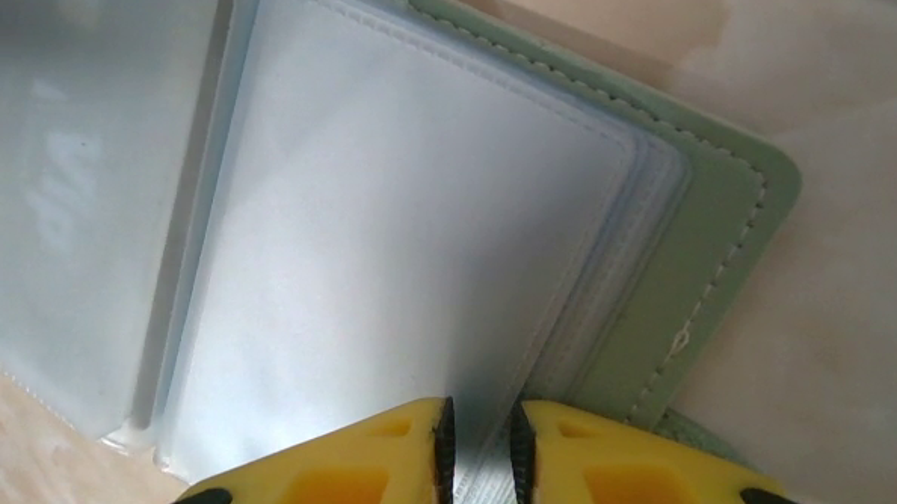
Report fingertip-to-card holder at x=710, y=272 range. Report lengths in centimetres. Round it. Answer in JSON. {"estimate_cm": 4}
